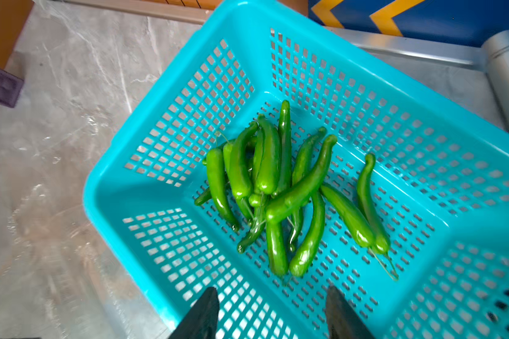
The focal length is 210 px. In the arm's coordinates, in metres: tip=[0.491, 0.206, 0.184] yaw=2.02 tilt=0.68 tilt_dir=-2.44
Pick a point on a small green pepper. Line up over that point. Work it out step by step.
Small green pepper: at (306, 252)
Spot straight below the gripper: (296, 255)
Offset right in the image ≈ 0.011 m
Offset up in the image ≈ 0.004 m
Image right, in the arm's axes = (cos(yaw), sin(yaw)) = (cos(2.02), sin(2.02)) = (-0.434, 0.901)
Image up, in the arm's axes = (-sin(yaw), cos(yaw)) = (-0.901, -0.434)
Move = offset right × image right + offset up × image up = 0.011 × (-0.434, 0.901) + 0.004 × (-0.901, -0.434) = (-0.008, 0.008) m
Goal = tip + move = (0.491, 0.206) + (-0.008, 0.008) = (0.483, 0.214) m
Length of the move = √((-0.008)² + 0.008²) = 0.011 m
Lined up before moving (within 0.02 m)? 0.011 < 0.02, so yes
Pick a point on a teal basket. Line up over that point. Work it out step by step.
Teal basket: at (472, 198)
Spot straight below the gripper: (296, 255)
Offset right in the image ≈ 0.159 m
Offset up in the image ≈ 0.054 m
Image right, in the arm's axes = (cos(yaw), sin(yaw)) = (cos(2.02), sin(2.02)) = (-0.434, 0.901)
Image up, in the arm's axes = (-sin(yaw), cos(yaw)) = (-0.901, -0.434)
Move = offset right × image right + offset up × image up = 0.159 × (-0.434, 0.901) + 0.054 × (-0.901, -0.434) = (-0.118, 0.120) m
Goal = tip + move = (0.491, 0.206) + (-0.118, 0.120) = (0.373, 0.326) m
Length of the move = √((-0.118)² + 0.120²) = 0.168 m
Lined up before moving (within 0.02 m)? 0.168 ≥ 0.02, so no
